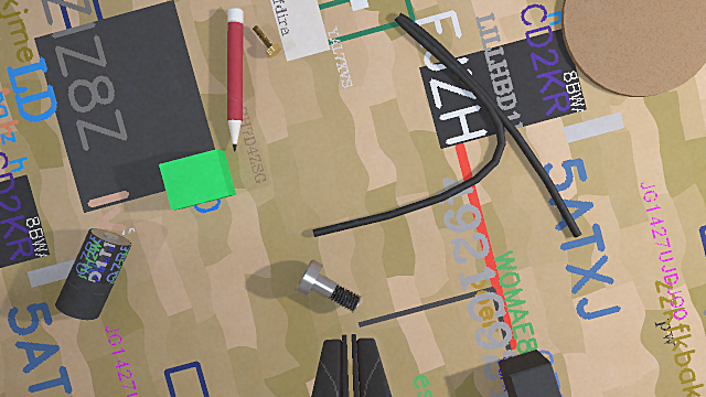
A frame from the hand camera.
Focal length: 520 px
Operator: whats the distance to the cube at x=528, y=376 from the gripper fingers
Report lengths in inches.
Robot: 9.1in
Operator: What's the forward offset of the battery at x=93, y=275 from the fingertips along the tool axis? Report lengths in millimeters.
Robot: 188mm
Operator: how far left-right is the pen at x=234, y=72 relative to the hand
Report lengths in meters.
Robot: left 0.066m
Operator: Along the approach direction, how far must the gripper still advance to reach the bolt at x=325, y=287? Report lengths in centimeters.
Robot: 18.9cm
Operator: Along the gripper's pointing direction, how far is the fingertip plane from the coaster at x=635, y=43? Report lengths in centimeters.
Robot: 23.5cm
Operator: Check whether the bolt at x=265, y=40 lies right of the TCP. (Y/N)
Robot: N
